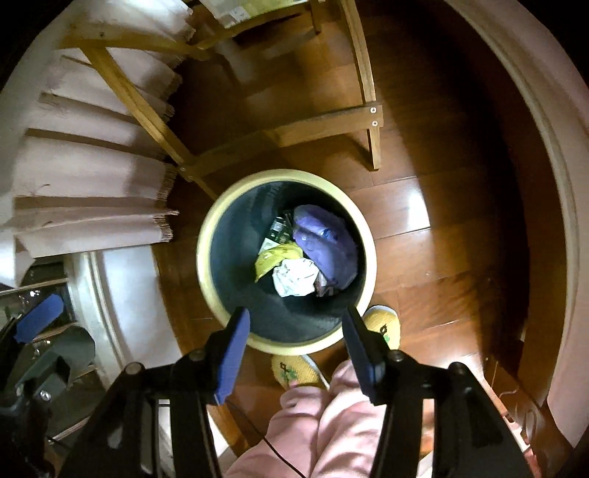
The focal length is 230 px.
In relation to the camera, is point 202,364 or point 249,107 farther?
point 249,107

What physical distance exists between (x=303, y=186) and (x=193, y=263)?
43.1cm

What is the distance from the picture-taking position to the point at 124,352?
0.378m

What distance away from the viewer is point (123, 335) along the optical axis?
1.289ft

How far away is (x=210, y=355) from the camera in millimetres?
78

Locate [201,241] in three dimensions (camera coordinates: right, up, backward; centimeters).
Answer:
(-13.1, 1.6, -29.8)

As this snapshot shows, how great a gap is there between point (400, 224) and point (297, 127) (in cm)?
29.6

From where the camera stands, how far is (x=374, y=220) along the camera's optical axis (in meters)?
0.470

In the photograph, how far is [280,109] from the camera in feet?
1.649

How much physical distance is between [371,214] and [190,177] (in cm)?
40.4

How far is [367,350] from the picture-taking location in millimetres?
80

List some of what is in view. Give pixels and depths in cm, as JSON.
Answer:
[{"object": "bin", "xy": [205, 235], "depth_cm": 29.7}]

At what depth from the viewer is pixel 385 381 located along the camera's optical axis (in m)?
0.067

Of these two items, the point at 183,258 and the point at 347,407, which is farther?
the point at 183,258

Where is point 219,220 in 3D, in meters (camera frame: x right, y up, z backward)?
(-0.104, 0.044, -0.298)

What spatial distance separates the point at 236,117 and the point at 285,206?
348 mm

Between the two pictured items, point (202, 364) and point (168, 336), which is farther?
point (168, 336)

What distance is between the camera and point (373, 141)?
1.228 ft
